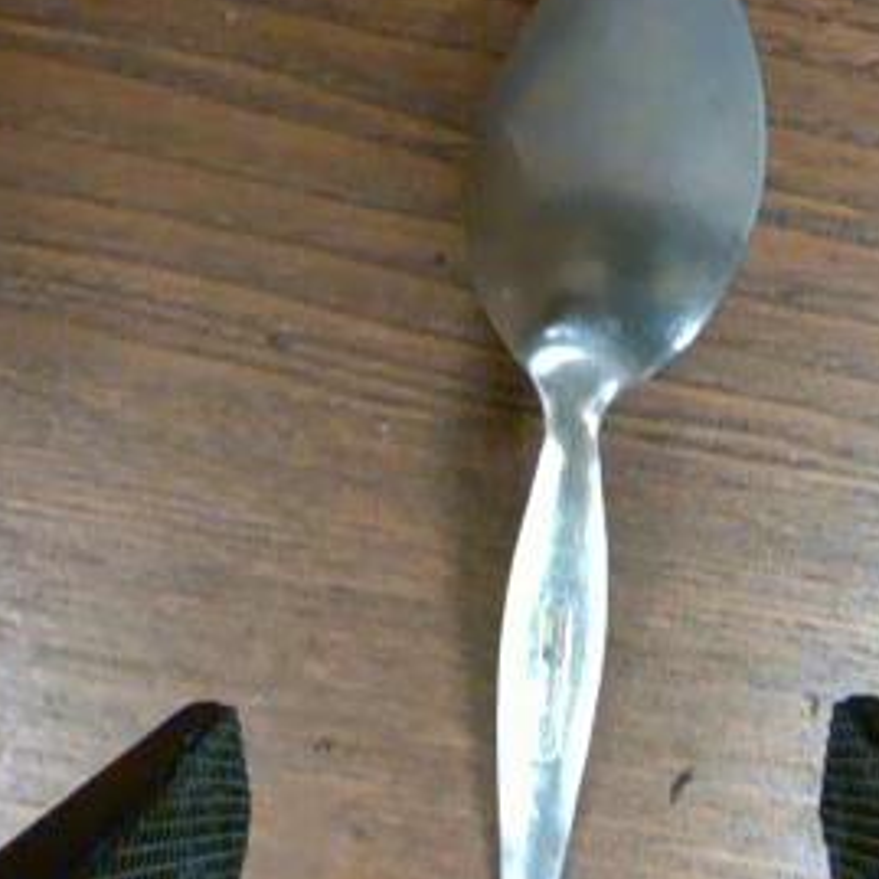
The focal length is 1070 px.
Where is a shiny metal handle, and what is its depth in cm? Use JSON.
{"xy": [550, 668], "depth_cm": 12.0}
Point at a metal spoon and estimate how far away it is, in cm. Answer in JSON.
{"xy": [622, 132], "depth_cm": 10.1}
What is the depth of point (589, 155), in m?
0.101
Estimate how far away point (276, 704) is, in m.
0.133
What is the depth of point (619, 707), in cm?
13.3
